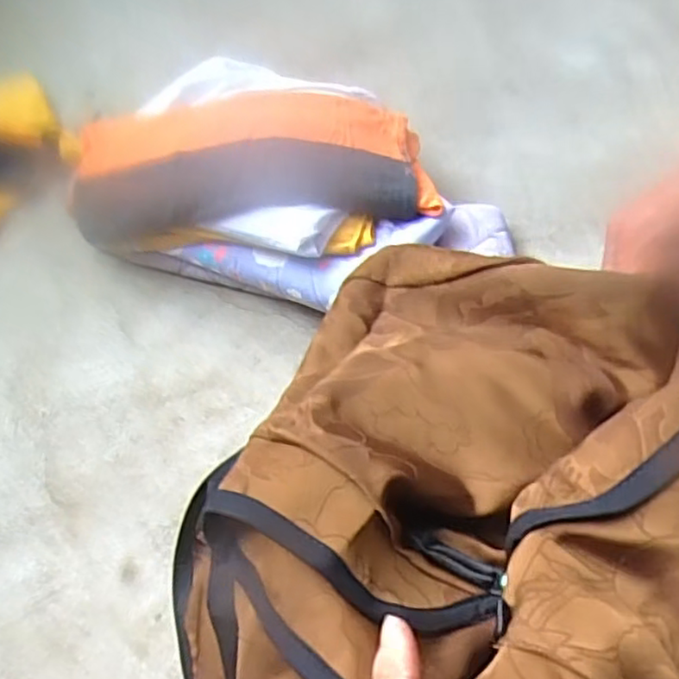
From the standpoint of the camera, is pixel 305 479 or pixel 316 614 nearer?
pixel 316 614

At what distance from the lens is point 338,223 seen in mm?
796

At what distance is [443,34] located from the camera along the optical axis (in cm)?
113.0

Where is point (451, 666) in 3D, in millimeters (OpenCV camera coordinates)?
(43, 126, 251)

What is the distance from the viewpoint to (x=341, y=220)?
799 millimetres

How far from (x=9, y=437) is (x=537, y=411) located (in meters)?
0.685

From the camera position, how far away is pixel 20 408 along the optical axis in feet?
2.571

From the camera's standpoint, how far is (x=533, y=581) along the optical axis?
0.227 meters

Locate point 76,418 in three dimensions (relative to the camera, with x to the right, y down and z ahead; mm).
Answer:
(-317, 96, 775)

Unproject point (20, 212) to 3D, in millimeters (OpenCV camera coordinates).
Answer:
(-453, -180, 913)

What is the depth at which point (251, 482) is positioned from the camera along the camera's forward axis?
0.269 m

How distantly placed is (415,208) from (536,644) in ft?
2.154

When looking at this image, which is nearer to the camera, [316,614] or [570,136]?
[316,614]

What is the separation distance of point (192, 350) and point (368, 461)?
23.11 inches

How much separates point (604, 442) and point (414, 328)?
0.105 m

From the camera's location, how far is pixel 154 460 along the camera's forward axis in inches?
29.45

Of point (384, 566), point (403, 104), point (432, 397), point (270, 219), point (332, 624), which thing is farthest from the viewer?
point (403, 104)

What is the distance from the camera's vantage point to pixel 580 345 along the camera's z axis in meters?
0.292

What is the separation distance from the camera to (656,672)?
21.1 centimetres

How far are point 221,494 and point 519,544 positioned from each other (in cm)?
11.9

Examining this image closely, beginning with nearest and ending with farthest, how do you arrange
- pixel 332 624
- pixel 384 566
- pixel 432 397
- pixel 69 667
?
pixel 332 624
pixel 384 566
pixel 432 397
pixel 69 667

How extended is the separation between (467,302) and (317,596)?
153 mm

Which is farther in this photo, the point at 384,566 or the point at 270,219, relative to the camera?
the point at 270,219
